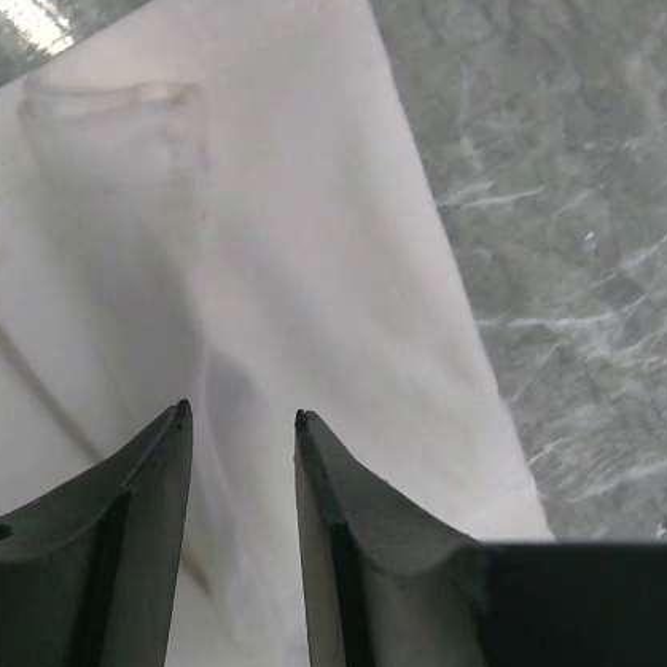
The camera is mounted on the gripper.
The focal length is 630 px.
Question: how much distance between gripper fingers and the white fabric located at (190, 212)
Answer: approx. 6.0 centimetres

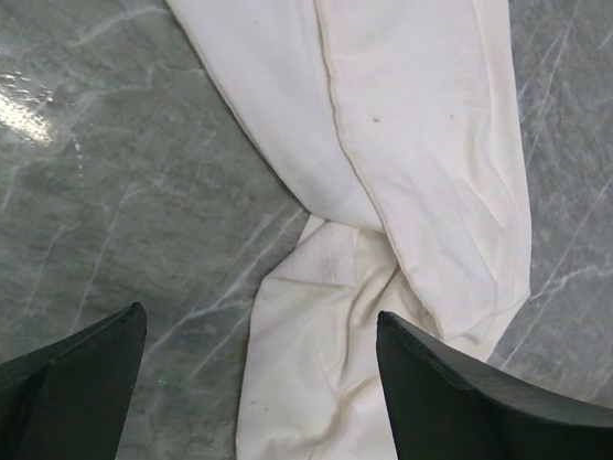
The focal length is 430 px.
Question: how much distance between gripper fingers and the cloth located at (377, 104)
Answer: approx. 20.8 centimetres

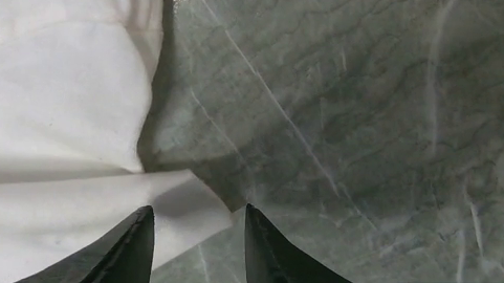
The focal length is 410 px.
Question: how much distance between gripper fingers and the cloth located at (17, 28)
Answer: approx. 9.8 centimetres

